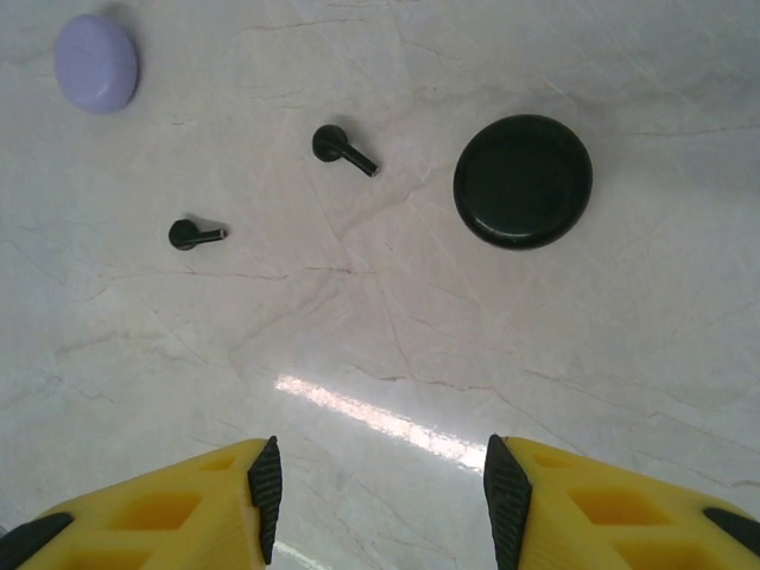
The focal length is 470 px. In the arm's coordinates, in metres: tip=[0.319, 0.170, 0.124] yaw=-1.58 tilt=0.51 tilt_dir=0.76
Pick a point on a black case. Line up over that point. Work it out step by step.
Black case: at (523, 181)
Where the gripper would land: (479, 343)
Offset right in the image ≈ 0.018 m
Offset up in the image ≈ 0.064 m
Image right, in the arm's axes = (cos(yaw), sin(yaw)) = (cos(-1.58), sin(-1.58)) = (-0.009, -1.000)
Image up, in the arm's axes = (-sin(yaw), cos(yaw)) = (1.000, -0.009)
Move = offset right × image right + offset up × image up = 0.018 × (-0.009, -1.000) + 0.064 × (1.000, -0.009) = (0.064, -0.019) m
Target = tip + move = (0.319, 0.170) + (0.064, -0.019) = (0.383, 0.151) m
Distance to move = √(0.064² + (-0.019)²) = 0.067 m
Already lined up (within 0.02 m)? 0.067 ≥ 0.02, so no
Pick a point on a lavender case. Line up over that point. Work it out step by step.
Lavender case: at (96, 62)
Where the gripper would land: (479, 343)
Offset right in the image ≈ -0.195 m
Offset up in the image ≈ 0.138 m
Image right, in the arm's axes = (cos(yaw), sin(yaw)) = (cos(-1.58), sin(-1.58)) = (-0.009, -1.000)
Image up, in the arm's axes = (-sin(yaw), cos(yaw)) = (1.000, -0.009)
Move = offset right × image right + offset up × image up = -0.195 × (-0.009, -1.000) + 0.138 × (1.000, -0.009) = (0.140, 0.194) m
Target = tip + move = (0.319, 0.170) + (0.140, 0.194) = (0.459, 0.364) m
Distance to move = √(0.140² + 0.194²) = 0.239 m
Already lined up (within 0.02 m)? 0.239 ≥ 0.02, so no
